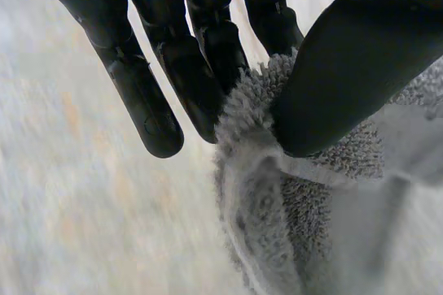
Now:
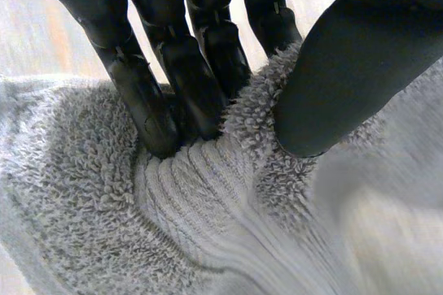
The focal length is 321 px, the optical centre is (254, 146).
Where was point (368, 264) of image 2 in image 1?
out of view
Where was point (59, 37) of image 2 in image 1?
[76, 124]
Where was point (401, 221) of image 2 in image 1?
[414, 278]
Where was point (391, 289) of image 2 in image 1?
out of view
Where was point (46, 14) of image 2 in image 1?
[63, 103]
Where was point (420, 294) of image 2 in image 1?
out of view
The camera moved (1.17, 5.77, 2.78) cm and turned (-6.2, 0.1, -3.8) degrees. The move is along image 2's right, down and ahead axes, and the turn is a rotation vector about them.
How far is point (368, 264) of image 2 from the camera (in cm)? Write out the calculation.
In image 1: out of view, so can't triangulate
Estimated depth ~ 52.7 cm
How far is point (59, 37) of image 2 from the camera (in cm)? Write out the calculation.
In image 1: (76, 124)
Lens distortion: small
Corrected for the turn = (76, 124) rotated by (6.2, -0.1, 3.8) degrees = (76, 77)
Shift in y = 77 - 37 = 40 px
Pixels from centre = 77 - 146 = -69 px
Depth = (focal length * move down - pixels from centre * move ahead) / shift = (321 * 5.77 - (-69) * 2.78) / 40 = (1852.17 - (-191.82)) / 40 = 2043.99 / 40 = 51.1 cm
